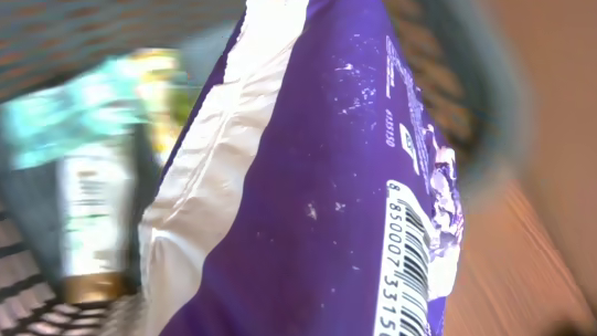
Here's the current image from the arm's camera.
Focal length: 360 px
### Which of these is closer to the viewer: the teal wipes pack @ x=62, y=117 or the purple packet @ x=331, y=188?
purple packet

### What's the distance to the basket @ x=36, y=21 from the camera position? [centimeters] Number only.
32.3

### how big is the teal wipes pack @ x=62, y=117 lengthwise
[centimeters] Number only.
13.8

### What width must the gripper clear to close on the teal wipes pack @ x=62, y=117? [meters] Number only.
0.064

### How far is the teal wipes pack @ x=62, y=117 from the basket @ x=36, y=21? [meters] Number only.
0.094

